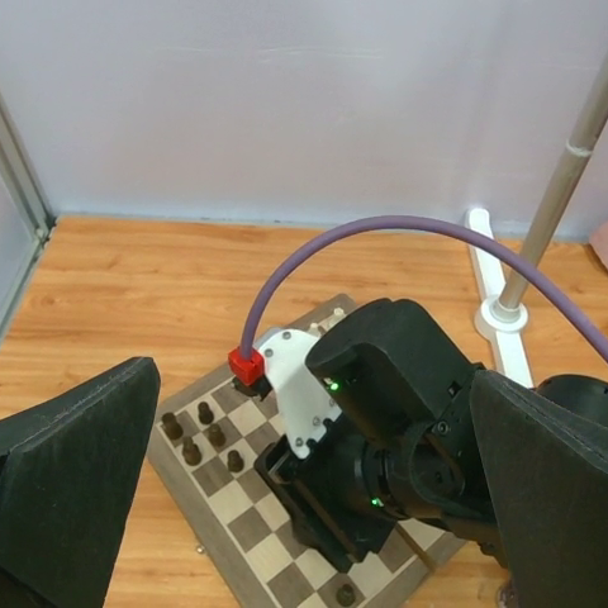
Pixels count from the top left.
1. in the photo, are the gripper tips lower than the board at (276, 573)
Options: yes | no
no
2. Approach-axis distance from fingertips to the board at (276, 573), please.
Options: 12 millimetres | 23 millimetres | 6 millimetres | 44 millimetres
44 millimetres
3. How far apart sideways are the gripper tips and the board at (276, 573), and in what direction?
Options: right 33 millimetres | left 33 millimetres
left 33 millimetres
